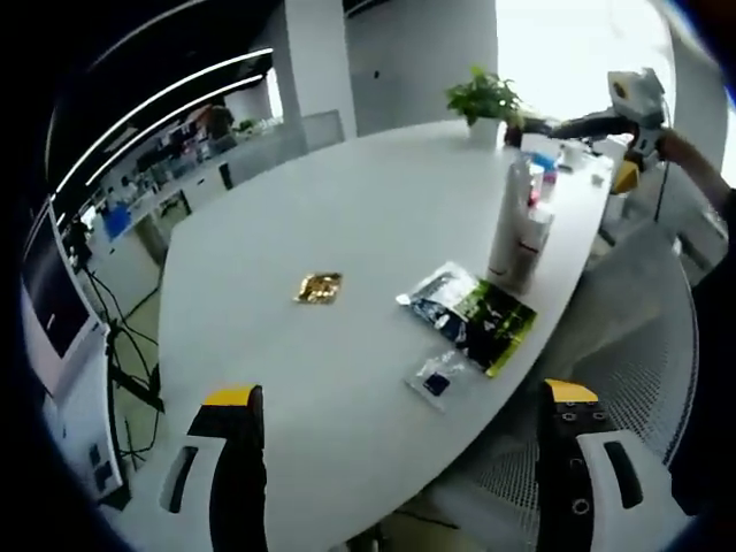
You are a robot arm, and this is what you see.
Give me the range from the camera to the point at <251, 235>. In centimetres, please.
Around 51.0 cm.
What distance is there between the point at <330, 91> and the point at <344, 420> in centimetres?
roughly 292.4 cm
Checking: how far is the point at <431, 392> from my camera right now in centimetres?
The depth is 23.8 cm.
Tell me how much more distant the point at <344, 420> is than the point at <383, 468>. In centimetres, please.
The gap is 3.9 cm.
How far from the camera would you say the point at <498, 224> is in centimetres?
Approximately 26.3 cm.
The point at <330, 91> vs the point at <377, 146>: is the first one nearer the camera?
nope
